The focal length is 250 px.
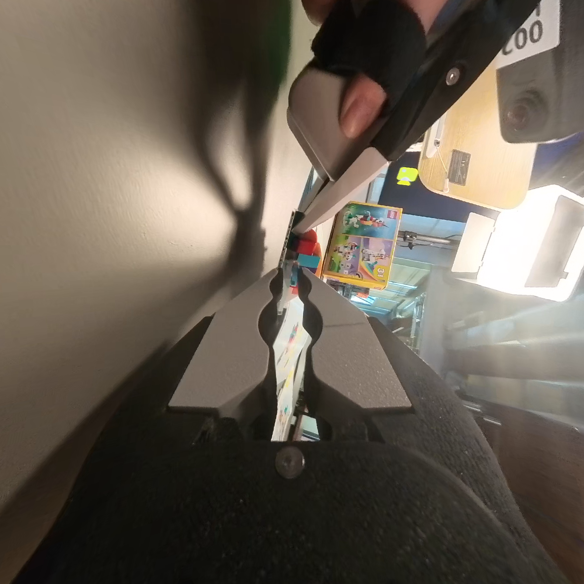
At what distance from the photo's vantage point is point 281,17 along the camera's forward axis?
128 millimetres

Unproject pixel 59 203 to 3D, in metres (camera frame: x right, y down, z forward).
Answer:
(-0.051, -0.019, 0.054)

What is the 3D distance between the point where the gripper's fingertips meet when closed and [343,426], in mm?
105

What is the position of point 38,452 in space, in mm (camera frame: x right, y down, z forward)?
(-62, 39, 60)

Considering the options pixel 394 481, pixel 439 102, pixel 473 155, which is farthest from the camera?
pixel 473 155

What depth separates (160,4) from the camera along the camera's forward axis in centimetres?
6.5

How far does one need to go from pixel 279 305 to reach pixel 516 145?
65.8 cm

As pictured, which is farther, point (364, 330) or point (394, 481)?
point (364, 330)

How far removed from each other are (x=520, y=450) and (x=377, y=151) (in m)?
4.42

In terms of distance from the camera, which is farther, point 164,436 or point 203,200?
point 203,200

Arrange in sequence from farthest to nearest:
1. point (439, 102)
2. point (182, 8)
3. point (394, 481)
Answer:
point (439, 102), point (182, 8), point (394, 481)

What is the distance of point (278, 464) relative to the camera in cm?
5.1

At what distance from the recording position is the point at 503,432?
127.96 inches

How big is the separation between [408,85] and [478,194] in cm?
52.5

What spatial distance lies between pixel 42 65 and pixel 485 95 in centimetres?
73.9

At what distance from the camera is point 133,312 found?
7.9 cm

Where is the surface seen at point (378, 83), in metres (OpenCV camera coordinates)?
(0.037, -0.089, 0.105)

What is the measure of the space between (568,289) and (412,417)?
67.1 cm

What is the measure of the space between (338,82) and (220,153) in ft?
0.21

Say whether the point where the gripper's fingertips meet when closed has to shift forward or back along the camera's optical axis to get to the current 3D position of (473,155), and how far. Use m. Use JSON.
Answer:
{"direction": "forward", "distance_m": 0.350}

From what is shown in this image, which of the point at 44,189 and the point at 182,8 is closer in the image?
the point at 44,189

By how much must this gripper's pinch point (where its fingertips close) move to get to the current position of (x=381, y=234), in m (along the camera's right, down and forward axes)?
(0.205, -0.116, 0.405)

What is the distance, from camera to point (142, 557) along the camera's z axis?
39 mm

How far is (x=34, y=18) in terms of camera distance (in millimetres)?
44

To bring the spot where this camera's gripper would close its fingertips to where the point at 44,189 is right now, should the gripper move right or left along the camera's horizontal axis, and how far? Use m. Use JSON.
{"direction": "left", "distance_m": 0.051}

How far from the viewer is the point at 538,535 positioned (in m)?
2.76

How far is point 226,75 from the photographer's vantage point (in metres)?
0.10
